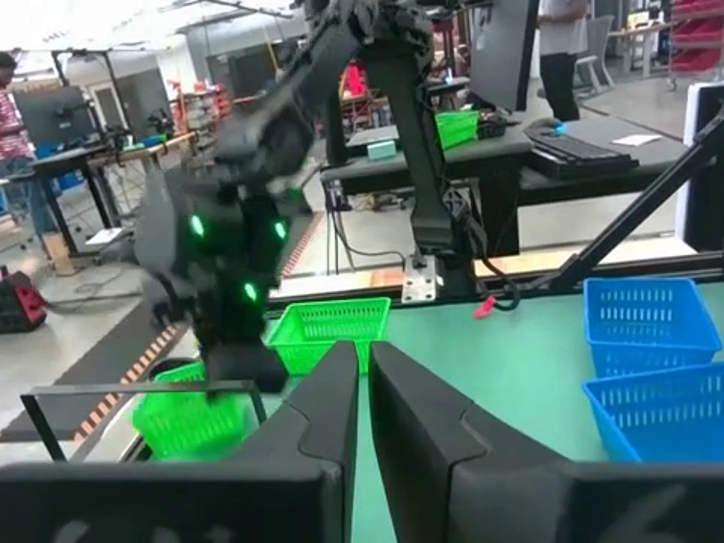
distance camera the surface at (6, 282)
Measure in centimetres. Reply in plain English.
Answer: The range from the camera to the surface at (6, 282) is 291.7 centimetres.
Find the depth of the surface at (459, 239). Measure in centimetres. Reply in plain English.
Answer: The surface at (459, 239) is at a depth of 70.3 centimetres.
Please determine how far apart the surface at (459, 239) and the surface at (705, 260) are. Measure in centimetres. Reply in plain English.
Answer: The distance of the surface at (459, 239) from the surface at (705, 260) is about 32.5 centimetres.
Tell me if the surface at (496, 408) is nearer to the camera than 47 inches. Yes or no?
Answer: yes
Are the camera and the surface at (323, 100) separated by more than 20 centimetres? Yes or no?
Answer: yes
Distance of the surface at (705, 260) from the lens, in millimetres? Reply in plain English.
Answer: From the viewpoint of this photo, the surface at (705, 260) is 695 millimetres away.
